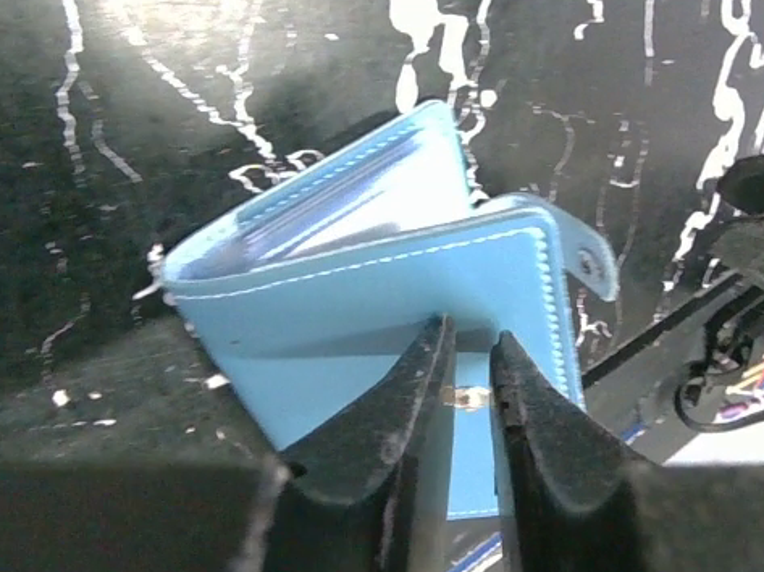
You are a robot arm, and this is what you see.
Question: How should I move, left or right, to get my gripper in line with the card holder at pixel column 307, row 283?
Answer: Left.

